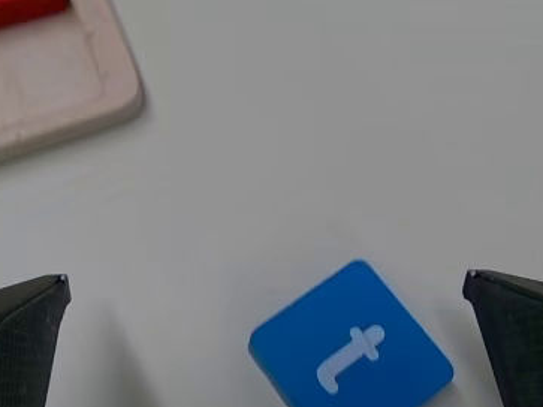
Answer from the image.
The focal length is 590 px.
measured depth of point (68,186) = 5 inches.
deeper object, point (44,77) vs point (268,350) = Point (44,77).
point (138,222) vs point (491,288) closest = Point (491,288).
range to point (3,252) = 5 inches.
